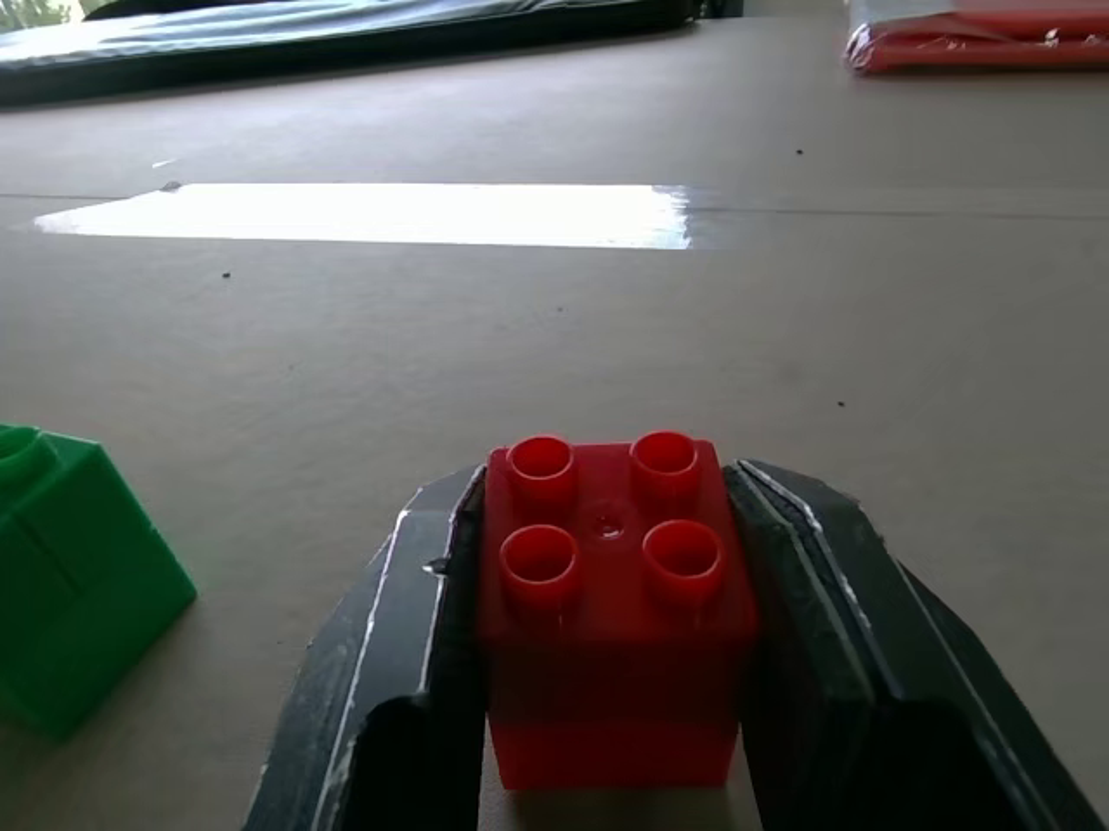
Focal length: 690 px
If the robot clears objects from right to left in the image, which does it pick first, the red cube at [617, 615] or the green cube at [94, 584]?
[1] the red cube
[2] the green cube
[1] the red cube
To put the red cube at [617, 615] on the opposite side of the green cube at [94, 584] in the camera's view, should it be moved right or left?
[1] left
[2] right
[1] left
